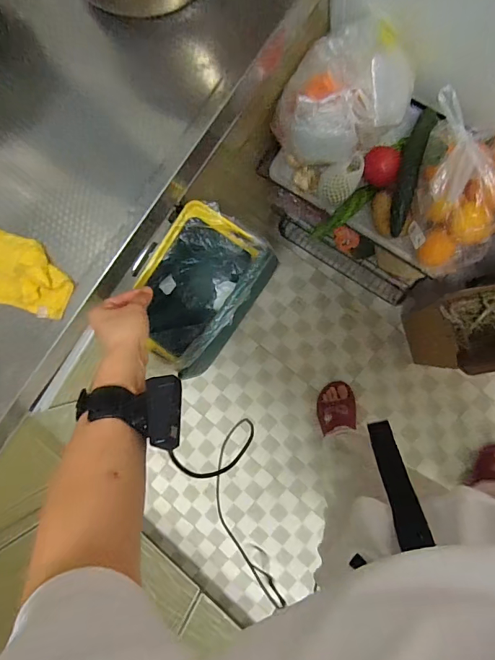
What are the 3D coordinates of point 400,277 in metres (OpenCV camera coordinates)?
(0.368, -0.126, 0.975)

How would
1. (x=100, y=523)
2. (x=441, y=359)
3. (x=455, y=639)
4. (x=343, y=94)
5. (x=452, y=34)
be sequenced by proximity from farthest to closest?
(x=441, y=359) → (x=452, y=34) → (x=343, y=94) → (x=100, y=523) → (x=455, y=639)

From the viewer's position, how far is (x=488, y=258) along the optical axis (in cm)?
99.2

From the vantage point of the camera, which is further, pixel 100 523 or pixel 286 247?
pixel 286 247

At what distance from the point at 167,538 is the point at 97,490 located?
3.650ft

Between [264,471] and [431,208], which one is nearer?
[431,208]

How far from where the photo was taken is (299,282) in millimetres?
1278

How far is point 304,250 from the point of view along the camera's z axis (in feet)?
4.029

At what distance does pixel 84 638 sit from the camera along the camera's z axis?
0.774ft

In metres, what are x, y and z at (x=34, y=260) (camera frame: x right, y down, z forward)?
(-0.290, -0.095, 0.555)

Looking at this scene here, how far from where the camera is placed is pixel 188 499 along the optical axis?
1307 mm

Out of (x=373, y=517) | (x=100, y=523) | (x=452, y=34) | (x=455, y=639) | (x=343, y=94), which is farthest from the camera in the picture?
(x=452, y=34)

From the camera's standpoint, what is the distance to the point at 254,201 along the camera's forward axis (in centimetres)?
113.3

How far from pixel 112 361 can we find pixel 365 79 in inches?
21.04

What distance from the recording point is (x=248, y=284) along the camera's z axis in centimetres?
64.1

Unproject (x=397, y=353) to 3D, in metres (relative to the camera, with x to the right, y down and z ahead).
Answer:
(0.452, 0.071, 1.222)

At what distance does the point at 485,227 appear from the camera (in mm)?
619

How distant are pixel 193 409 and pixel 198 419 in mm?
18

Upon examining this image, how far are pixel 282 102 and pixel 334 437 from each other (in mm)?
843

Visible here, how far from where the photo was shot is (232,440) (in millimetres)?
638

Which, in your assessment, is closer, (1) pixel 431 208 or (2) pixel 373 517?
(2) pixel 373 517

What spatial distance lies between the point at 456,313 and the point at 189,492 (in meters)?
0.980

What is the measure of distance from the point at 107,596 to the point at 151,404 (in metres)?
0.170
